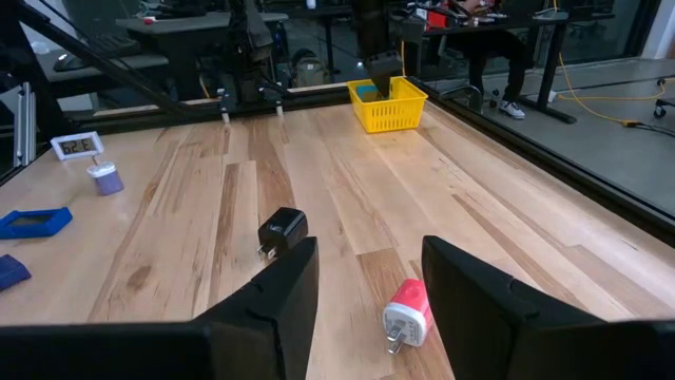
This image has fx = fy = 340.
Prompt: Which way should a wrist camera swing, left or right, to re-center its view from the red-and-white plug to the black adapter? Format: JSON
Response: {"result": "left"}

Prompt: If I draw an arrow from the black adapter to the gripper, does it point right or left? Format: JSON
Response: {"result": "right"}

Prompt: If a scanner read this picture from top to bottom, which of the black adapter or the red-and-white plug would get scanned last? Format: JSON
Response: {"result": "the red-and-white plug"}

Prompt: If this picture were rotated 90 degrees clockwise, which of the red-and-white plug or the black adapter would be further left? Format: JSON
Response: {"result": "the red-and-white plug"}

